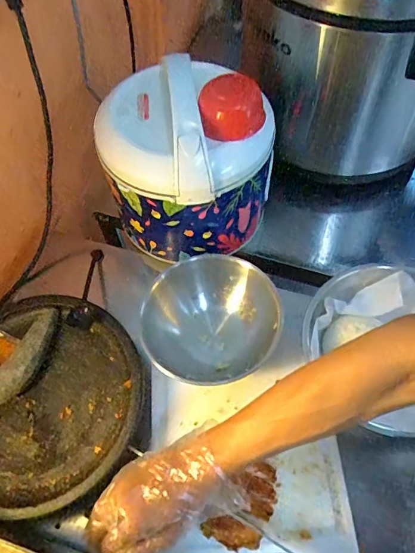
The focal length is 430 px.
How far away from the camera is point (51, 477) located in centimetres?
54.5

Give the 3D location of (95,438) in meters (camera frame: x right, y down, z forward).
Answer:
(-0.150, 0.216, 0.566)

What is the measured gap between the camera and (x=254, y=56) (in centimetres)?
70.4

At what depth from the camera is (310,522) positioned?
1.720ft

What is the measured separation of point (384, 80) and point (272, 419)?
55.8 centimetres

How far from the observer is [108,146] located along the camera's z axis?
564 mm

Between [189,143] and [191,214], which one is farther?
[191,214]

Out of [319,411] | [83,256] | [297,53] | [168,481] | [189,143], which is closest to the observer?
[319,411]

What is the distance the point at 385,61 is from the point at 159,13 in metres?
0.573

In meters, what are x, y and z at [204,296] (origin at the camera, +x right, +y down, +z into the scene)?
(-0.004, 0.030, 0.638)

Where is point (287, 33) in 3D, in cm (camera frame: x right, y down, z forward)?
(11.6, -35.3, 61.6)

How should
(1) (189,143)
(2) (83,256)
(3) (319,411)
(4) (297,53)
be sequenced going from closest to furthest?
1. (3) (319,411)
2. (1) (189,143)
3. (4) (297,53)
4. (2) (83,256)

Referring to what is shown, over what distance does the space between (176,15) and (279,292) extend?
0.691 meters

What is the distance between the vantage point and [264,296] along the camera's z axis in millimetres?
626

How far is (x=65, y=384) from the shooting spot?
1.998 ft

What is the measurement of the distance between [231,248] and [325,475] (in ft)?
1.169

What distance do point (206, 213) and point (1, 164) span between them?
0.343 metres

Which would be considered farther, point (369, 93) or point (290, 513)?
point (369, 93)

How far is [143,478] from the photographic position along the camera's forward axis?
0.463m

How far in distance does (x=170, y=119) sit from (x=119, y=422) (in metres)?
0.409

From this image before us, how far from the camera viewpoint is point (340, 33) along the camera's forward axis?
1.873 feet

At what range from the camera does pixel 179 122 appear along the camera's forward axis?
1.774 feet

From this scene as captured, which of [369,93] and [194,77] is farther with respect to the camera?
[369,93]
